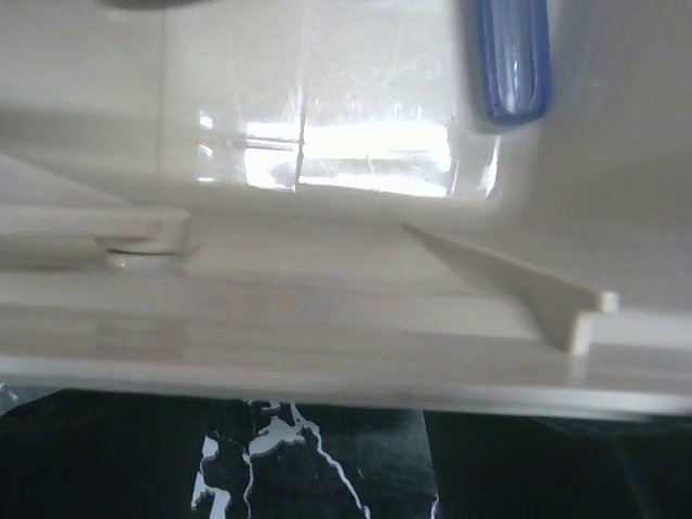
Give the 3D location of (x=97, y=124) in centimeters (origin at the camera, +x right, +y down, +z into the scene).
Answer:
(-7.4, -4.0, 13.6)

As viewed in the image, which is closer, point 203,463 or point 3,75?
point 3,75

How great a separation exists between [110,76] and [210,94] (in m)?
0.029

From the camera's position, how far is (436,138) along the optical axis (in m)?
0.149

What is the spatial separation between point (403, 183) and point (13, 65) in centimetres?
12.1

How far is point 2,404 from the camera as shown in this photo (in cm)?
14.7

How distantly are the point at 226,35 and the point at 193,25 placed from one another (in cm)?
1.0

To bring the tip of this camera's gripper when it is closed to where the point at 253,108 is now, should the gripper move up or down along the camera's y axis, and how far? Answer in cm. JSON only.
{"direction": "up", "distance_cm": 6.5}

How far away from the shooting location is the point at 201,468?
0.157 metres

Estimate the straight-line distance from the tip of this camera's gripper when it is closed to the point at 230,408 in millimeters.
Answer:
40

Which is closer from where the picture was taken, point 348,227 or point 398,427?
point 348,227

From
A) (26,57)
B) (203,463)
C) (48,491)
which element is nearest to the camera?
(48,491)

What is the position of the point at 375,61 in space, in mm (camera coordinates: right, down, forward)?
(9, -60, 144)

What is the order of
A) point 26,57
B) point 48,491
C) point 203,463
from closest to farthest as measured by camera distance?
point 48,491
point 26,57
point 203,463

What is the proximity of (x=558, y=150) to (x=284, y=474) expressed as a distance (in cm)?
13.8

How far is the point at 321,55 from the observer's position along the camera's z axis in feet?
0.464

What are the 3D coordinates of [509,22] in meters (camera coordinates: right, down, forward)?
(0.048, -0.070, 0.141)

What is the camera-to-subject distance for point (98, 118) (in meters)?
0.136

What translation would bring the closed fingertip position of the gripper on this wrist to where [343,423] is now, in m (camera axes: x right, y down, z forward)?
(0.015, 0.037, 0.012)

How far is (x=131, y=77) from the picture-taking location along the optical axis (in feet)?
0.445

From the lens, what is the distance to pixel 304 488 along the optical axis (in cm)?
16.2

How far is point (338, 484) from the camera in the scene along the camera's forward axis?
0.536 ft

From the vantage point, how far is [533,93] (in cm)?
14.5

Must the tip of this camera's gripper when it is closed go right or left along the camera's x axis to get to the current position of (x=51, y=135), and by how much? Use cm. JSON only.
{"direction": "left", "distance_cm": 7.2}

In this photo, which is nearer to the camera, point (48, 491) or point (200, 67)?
point (48, 491)

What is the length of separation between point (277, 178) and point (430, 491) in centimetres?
12.2

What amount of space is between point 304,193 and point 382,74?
43 mm
